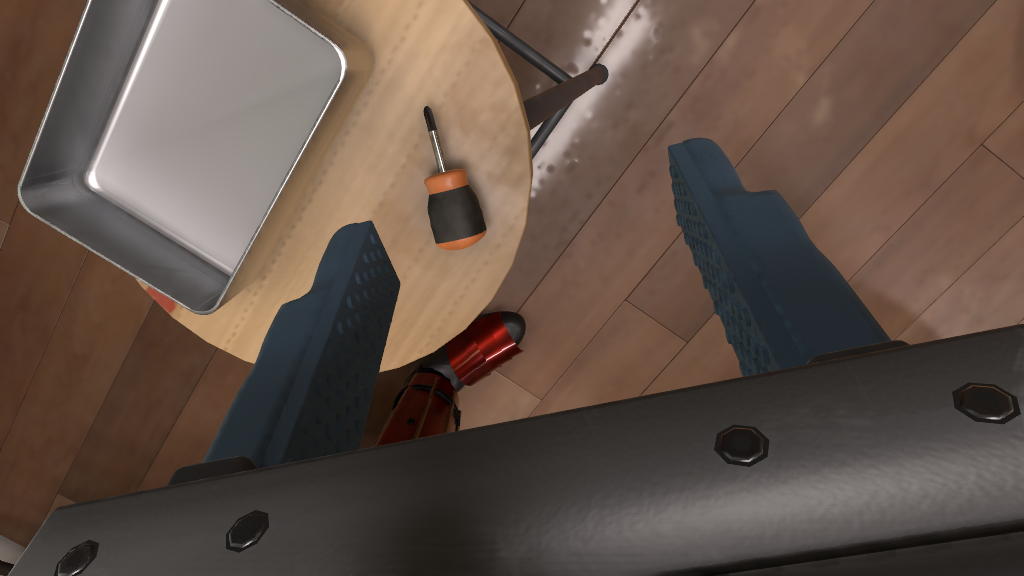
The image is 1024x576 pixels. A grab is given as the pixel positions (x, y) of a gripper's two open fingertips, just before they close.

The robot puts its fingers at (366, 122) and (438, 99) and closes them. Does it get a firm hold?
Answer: No

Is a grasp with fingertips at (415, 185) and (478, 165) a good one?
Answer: Yes

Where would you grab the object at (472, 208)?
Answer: [[411, 186], [482, 164]]

